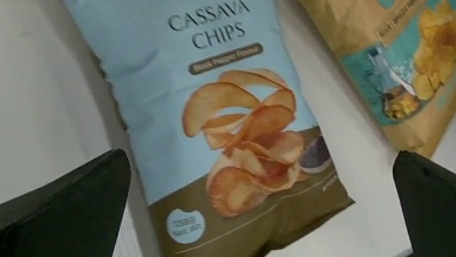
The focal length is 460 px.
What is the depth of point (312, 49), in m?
0.473
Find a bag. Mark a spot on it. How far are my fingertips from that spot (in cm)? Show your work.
Where the fingertips would meet: pixel (264, 162), depth ≈ 14.9 cm
Bag: pixel (183, 33), depth ≈ 32.1 cm
Ahead = object depth - fingertip depth = 32.1 - 14.9 = 17.2 cm
Right of the fingertips ≈ -5.9 cm
Down from the fingertips ≈ -6.8 cm
Total distance = sqrt(ahead^2 + right^2 + down^2) = sqrt(17.2^2 + (-5.9)^2 + (-6.8)^2) = 19.4 cm
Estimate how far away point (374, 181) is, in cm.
48.0
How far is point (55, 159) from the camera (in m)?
0.343
